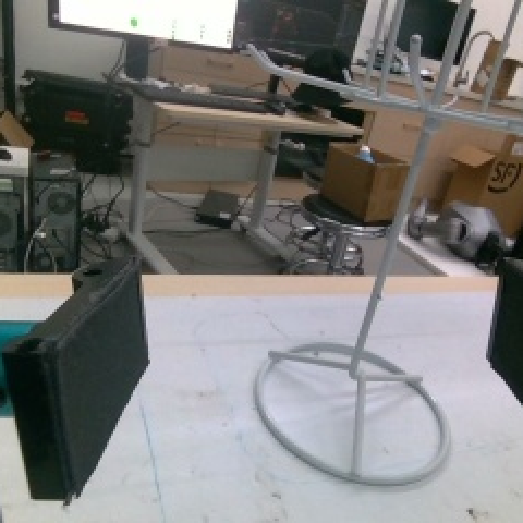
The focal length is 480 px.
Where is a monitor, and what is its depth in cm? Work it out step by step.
Location: (190, 22)
Edges: (51, 25), (234, 25)
Size in the image = 234 - 51 = 183 px
Physical size ≈ 60.6 cm
Distance from the camera = focal length · physical size / size in the image = 480 · 60.6 / 183 = 159.0 cm
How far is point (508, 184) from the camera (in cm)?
302.8
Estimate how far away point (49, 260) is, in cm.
161.8
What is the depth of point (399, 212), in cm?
27.3
